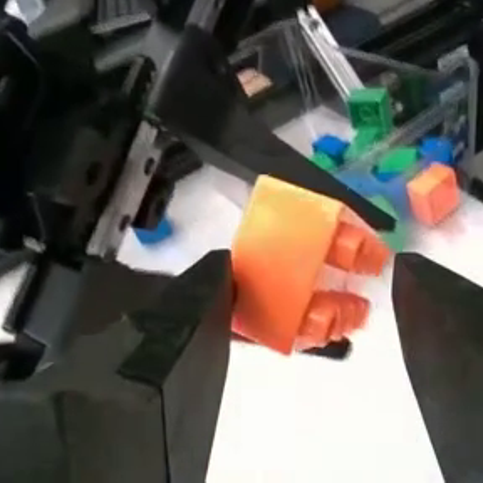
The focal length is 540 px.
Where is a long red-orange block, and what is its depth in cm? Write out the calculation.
Position in the image: (302, 233)
Endpoints: (274, 349), (330, 198)
Size in the image = √((330 − 274)² + (349 − 198)²) = 161 px
Physical size ≈ 3.2 cm
Distance = focal length × physical size / size in the image = 540 × 3.2 / 161 = 10.7 cm
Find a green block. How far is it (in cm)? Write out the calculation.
Position in the image: (369, 99)
Endpoints: (349, 112), (391, 112)
Size in the image = 391 − 349 = 42 px
Physical size ≈ 3.6 cm
Distance = focal length × physical size / size in the image = 540 × 3.6 / 42 = 46.3 cm
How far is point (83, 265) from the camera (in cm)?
15.0
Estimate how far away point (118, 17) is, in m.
0.84
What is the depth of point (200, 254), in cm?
47.7
